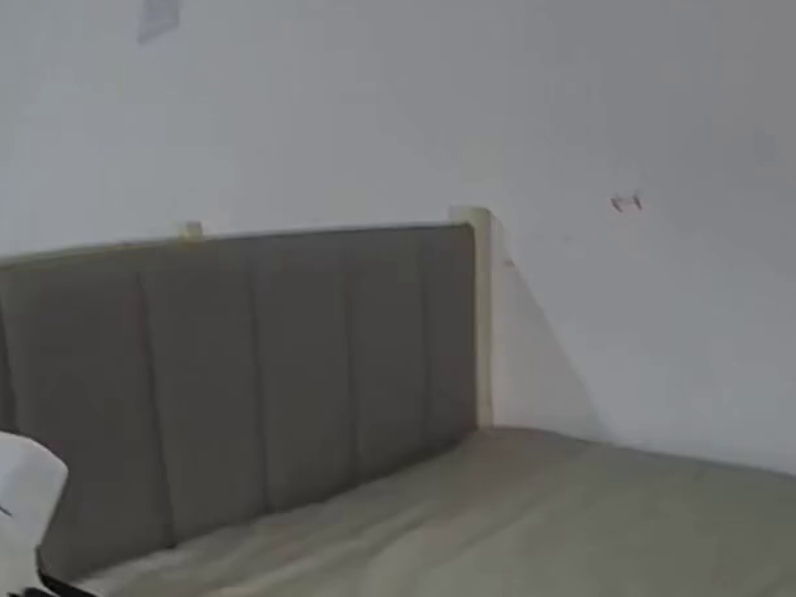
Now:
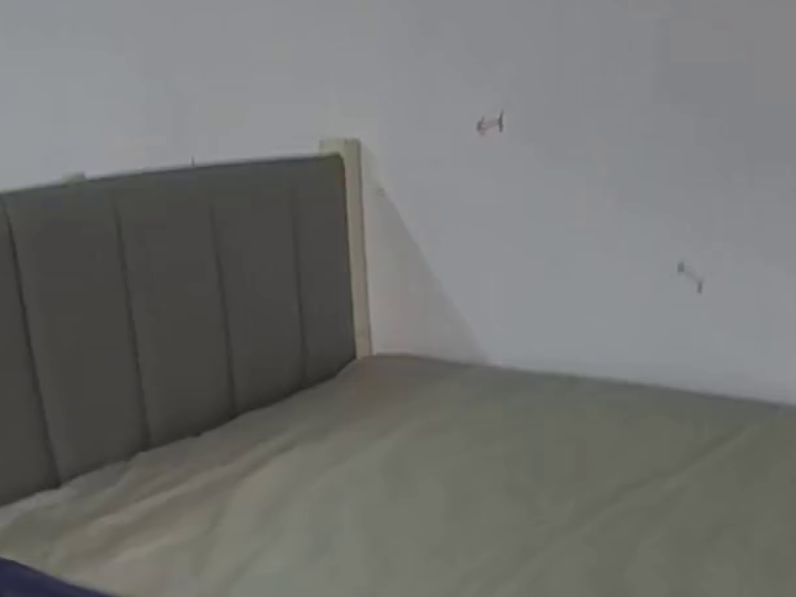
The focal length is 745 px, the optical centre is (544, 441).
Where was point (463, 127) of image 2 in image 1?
[595, 201]
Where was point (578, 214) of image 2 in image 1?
[711, 295]
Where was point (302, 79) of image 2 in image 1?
[429, 144]
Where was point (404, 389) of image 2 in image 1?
[533, 466]
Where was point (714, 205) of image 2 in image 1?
out of view
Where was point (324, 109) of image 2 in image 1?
[449, 176]
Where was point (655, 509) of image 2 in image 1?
out of view
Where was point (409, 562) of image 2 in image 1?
out of view
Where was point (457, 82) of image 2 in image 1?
[589, 155]
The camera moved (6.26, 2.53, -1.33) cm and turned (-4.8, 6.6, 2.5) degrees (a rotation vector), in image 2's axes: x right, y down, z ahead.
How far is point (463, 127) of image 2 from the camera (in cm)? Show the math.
Match in image 1: (595, 201)
Lens distortion: too large to triangulate
Depth ≈ 113.0 cm
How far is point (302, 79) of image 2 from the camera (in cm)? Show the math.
Match in image 1: (429, 144)
Lens distortion: too large to triangulate
Depth ≈ 121.8 cm
